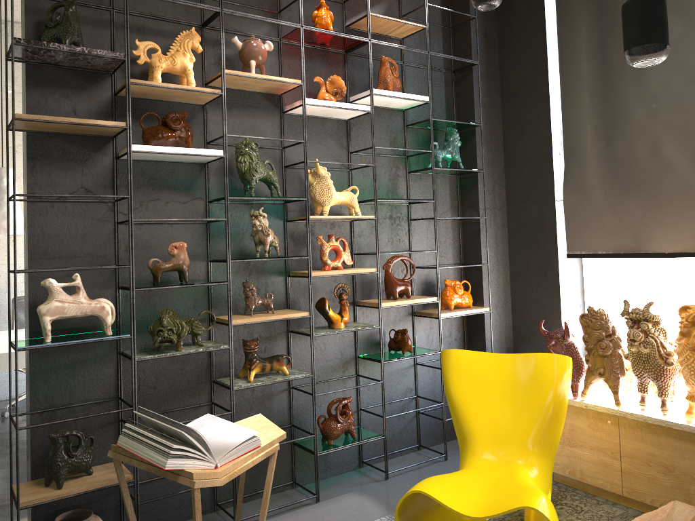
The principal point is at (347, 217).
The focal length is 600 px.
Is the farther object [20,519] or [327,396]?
[327,396]

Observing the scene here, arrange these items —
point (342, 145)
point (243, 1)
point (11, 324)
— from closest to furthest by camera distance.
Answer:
point (11, 324)
point (243, 1)
point (342, 145)

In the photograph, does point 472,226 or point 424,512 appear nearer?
point 424,512

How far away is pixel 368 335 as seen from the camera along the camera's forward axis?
3.99 metres

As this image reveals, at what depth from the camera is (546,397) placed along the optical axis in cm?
283

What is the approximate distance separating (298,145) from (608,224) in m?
2.06

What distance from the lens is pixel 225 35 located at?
3531 mm

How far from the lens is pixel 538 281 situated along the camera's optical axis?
4336 millimetres

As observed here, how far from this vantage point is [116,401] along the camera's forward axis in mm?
3065

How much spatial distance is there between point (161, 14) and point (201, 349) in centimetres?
184

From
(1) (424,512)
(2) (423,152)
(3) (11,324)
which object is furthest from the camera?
(2) (423,152)

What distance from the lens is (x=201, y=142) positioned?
3.41m

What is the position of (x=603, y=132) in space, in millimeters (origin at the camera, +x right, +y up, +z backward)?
(1672, 553, -3928)

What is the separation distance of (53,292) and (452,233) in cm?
275

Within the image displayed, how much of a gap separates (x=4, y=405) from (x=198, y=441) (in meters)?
1.09

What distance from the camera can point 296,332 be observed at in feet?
11.8

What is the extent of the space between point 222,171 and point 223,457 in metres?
1.60

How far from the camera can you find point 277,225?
12.0 ft

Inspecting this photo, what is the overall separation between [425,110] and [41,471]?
3239 mm

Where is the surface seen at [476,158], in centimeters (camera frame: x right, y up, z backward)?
(95, 43, -443)

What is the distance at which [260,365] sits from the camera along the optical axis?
3.31 meters

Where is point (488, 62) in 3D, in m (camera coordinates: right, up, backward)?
(1.07, 1.17, -4.56)

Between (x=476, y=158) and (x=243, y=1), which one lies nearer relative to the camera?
(x=243, y=1)
